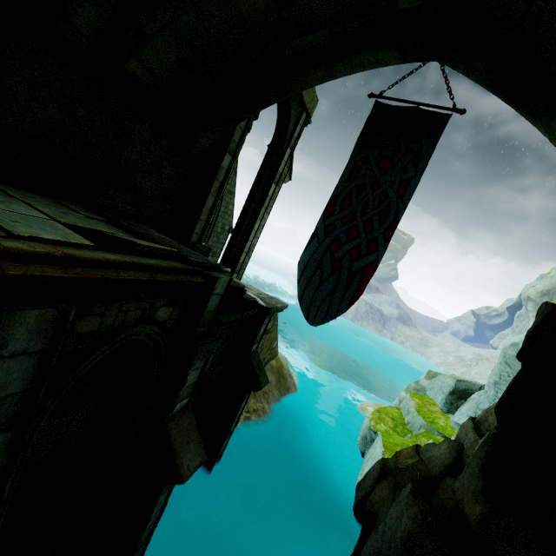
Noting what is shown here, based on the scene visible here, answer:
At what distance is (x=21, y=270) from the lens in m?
2.15

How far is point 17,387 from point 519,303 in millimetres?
79689

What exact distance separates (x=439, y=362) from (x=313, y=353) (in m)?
20.5

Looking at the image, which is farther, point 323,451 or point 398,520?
point 323,451

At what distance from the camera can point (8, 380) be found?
232 centimetres

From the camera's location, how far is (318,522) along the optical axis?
8.96m

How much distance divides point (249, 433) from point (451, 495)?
7.19 meters

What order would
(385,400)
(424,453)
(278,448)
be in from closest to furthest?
(424,453) → (278,448) → (385,400)

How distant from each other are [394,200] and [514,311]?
7520 cm

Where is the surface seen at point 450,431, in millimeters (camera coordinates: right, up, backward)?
(6513, -5791, -10500)

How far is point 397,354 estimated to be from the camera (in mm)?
46594

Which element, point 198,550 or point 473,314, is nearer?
point 198,550

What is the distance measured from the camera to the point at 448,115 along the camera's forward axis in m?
5.51

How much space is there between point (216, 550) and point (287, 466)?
411 centimetres

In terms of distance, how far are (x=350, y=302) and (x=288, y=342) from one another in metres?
37.6

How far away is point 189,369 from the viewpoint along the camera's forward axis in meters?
4.75

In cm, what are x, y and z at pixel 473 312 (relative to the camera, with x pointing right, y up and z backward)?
(4862, -852, -6900)

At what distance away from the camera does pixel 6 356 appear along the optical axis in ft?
7.32

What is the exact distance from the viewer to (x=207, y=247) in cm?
862

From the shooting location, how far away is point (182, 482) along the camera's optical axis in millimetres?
4648

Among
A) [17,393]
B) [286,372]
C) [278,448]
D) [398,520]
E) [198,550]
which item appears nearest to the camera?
[17,393]

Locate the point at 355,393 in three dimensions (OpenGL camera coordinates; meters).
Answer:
(5.59, -8.27, -19.98)

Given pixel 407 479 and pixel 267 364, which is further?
pixel 267 364
